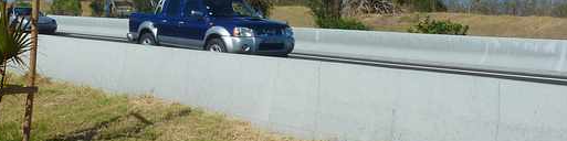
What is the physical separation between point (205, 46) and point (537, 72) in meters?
6.74

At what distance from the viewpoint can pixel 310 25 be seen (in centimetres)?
3880

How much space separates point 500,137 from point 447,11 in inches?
1294

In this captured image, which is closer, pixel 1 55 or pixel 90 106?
pixel 1 55

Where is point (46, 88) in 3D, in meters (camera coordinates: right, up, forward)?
(-3.55, -0.28, 14.01)

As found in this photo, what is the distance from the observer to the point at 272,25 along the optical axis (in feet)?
62.3

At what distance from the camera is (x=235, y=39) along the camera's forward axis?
1835 centimetres

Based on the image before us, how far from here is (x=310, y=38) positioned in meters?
26.4

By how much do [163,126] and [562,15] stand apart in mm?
27547

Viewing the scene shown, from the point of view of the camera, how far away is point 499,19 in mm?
33840

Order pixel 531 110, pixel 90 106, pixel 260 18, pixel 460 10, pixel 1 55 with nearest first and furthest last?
pixel 531 110
pixel 1 55
pixel 90 106
pixel 260 18
pixel 460 10

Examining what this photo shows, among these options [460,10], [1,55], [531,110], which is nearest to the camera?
[531,110]

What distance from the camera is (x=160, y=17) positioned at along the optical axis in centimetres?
2064

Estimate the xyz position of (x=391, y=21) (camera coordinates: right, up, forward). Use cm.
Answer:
(407, 186, 3640)

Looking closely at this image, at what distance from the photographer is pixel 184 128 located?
34.4 feet

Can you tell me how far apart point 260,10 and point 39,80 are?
22.2 metres

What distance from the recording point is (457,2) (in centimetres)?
4085

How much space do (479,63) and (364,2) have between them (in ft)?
57.9

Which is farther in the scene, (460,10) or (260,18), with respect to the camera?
(460,10)

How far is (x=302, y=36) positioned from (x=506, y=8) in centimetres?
1399

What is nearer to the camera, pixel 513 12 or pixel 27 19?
pixel 27 19

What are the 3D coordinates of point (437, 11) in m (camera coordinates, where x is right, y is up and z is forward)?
(6.30, 2.44, 39.88)

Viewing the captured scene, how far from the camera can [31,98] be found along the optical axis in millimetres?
9746
